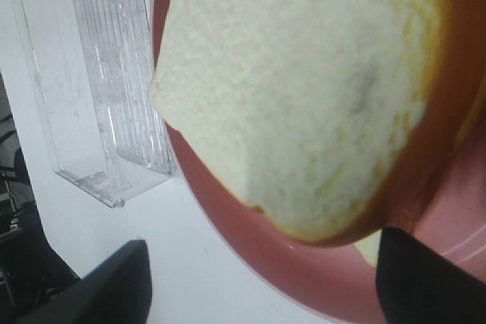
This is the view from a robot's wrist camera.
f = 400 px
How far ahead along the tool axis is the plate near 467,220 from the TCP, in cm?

Approximately 2.8 cm.

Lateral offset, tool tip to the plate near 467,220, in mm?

Approximately 78 mm to the right.

